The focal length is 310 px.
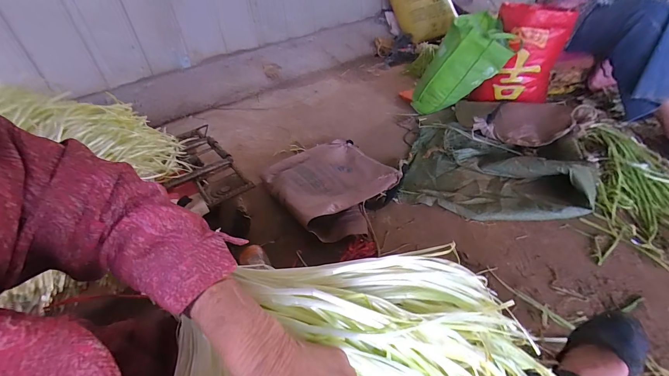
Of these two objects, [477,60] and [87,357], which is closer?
[87,357]

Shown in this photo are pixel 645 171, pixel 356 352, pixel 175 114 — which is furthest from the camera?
pixel 175 114

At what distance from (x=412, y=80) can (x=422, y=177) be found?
2.662 feet

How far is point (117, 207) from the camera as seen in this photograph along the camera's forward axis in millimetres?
235

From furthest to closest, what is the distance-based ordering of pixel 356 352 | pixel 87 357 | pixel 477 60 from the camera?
pixel 477 60 > pixel 356 352 > pixel 87 357

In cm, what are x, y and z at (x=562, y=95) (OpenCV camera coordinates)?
(96.1, -38.7, 128.6)

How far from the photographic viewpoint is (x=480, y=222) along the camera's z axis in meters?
0.81

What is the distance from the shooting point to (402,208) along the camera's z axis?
0.88 metres

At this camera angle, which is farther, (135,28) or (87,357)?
(135,28)

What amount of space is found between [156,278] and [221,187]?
56.0 cm

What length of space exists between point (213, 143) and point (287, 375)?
0.80 m

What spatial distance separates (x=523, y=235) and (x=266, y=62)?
1.63 metres

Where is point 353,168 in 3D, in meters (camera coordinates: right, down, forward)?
(0.061, -0.062, 0.996)

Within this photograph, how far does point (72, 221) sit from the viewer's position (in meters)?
0.21

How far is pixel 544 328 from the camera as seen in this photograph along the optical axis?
58.3 cm

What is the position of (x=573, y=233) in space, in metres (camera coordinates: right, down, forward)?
(0.581, 0.111, 0.745)

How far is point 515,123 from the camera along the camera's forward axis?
1077 millimetres

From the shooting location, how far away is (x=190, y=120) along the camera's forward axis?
5.160 ft

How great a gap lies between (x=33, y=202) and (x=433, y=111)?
1.26 meters

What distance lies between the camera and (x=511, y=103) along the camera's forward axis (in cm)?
115.2

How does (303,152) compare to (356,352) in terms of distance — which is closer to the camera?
(356,352)

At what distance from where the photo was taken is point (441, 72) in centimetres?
117.2

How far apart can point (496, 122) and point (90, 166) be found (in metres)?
1.15
